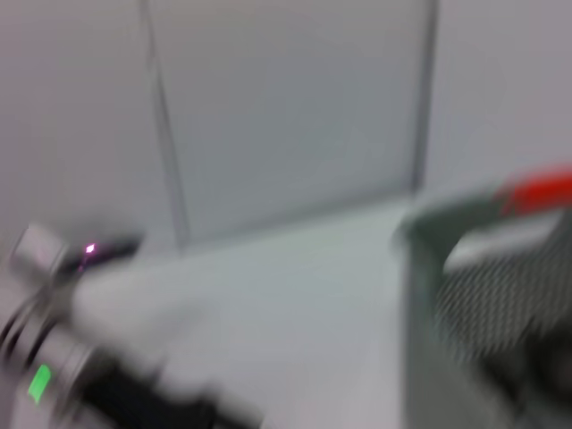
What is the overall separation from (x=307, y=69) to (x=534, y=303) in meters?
0.42

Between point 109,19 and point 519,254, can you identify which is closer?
point 519,254

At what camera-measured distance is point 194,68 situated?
0.70 metres

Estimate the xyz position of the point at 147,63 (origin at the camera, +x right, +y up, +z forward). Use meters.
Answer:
(-0.181, 0.192, 0.683)

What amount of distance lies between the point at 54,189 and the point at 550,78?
61.1 cm

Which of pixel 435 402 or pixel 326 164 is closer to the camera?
pixel 435 402

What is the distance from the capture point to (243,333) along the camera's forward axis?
2.109 ft

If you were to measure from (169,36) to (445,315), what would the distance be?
465mm

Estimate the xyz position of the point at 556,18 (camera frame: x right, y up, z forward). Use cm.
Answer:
(27.5, 20.6, 56.7)

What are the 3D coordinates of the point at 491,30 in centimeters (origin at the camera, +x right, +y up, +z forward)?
(24.0, 22.4, 66.0)

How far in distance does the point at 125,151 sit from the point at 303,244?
0.924 ft

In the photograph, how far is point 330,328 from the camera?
0.64 meters

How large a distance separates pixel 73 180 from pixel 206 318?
0.832ft

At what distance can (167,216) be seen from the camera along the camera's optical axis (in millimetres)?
776

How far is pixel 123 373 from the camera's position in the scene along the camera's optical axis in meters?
0.44

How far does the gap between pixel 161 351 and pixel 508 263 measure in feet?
1.28

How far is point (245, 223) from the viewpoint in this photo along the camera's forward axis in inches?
32.39

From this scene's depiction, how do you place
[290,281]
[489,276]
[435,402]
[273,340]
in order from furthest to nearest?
1. [290,281]
2. [273,340]
3. [489,276]
4. [435,402]

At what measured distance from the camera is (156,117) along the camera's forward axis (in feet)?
2.34

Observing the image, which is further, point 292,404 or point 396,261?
point 396,261

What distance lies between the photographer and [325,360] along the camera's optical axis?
0.59 metres

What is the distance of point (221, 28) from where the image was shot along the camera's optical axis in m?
0.69

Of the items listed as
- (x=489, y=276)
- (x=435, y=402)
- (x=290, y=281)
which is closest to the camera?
(x=435, y=402)
